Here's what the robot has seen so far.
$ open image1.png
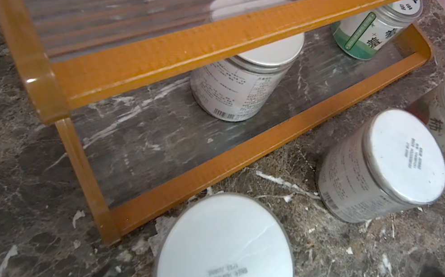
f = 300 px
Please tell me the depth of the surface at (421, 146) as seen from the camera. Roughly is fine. About 258 millimeters from the camera.
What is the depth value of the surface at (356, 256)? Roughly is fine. Around 314 millimeters.
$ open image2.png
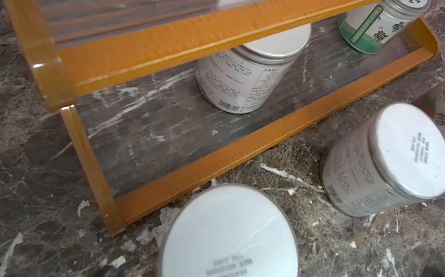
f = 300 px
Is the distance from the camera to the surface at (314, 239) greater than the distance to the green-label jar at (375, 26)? no
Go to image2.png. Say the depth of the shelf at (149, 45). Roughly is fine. Roughly 153 millimeters.
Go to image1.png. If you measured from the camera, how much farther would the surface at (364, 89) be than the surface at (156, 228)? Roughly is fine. About 94 millimeters.
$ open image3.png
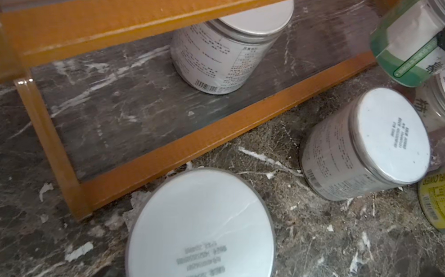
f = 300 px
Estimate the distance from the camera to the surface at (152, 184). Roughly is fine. It's about 280 millimeters away.
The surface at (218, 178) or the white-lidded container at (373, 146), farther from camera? My answer is the white-lidded container at (373, 146).
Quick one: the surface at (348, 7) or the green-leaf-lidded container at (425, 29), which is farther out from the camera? The farther one is the surface at (348, 7).
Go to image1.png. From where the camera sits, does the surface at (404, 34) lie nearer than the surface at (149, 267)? no
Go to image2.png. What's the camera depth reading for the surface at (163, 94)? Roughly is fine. That's 321 millimeters.
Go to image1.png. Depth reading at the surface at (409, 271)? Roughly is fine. About 320 millimeters from the camera.
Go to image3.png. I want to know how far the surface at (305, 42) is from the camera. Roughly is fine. That's 379 millimeters.
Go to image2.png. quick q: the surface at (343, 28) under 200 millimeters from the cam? no
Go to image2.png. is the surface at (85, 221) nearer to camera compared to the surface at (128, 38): no
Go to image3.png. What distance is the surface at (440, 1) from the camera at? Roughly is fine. 233 millimeters or so.
